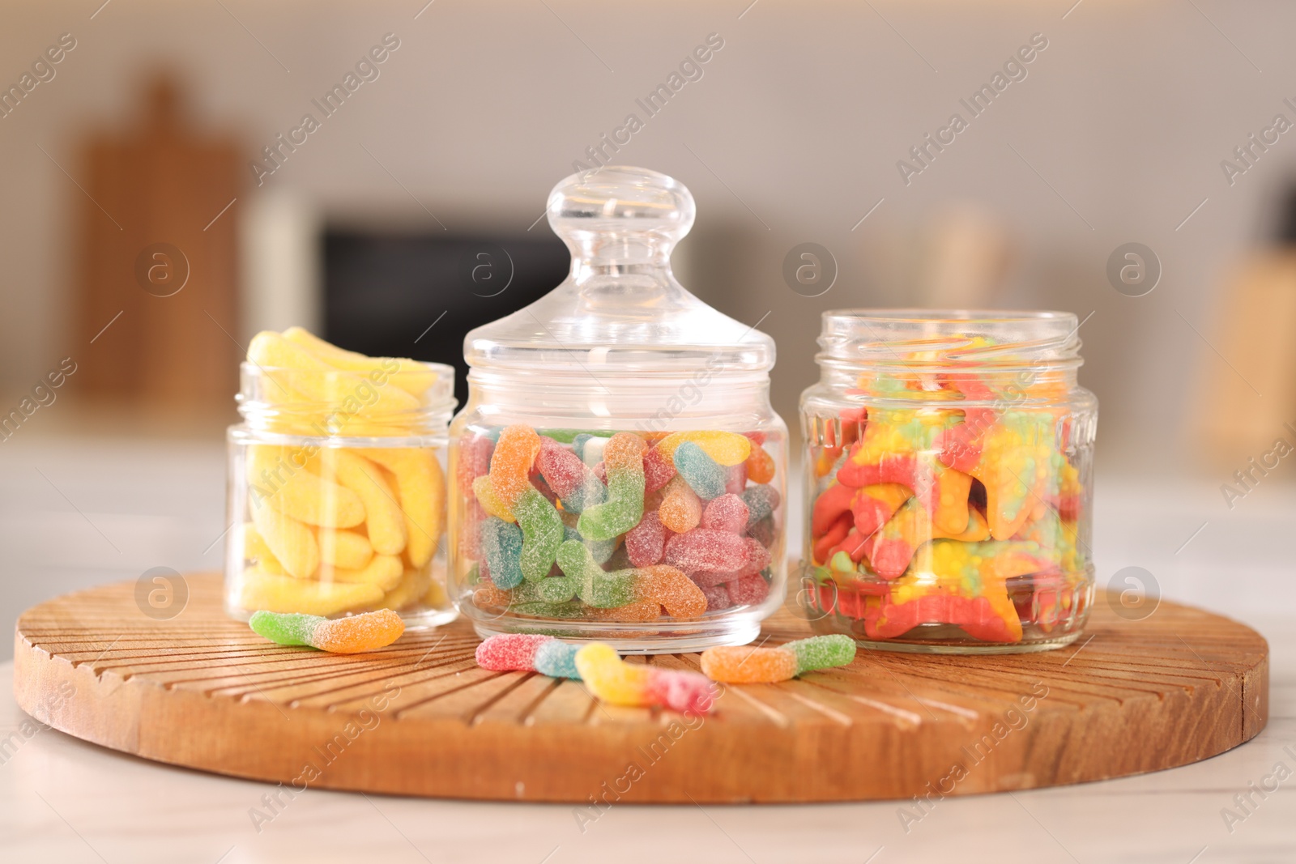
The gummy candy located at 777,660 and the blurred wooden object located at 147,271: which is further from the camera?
The blurred wooden object.

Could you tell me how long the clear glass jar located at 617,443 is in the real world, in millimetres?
164 millimetres.

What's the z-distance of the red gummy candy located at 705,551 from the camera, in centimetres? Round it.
65 centimetres.

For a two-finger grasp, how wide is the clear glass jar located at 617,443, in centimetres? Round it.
11 centimetres.

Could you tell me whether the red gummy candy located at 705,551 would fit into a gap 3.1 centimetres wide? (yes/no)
Yes.

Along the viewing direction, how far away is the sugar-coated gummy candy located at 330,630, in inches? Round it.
26 inches.

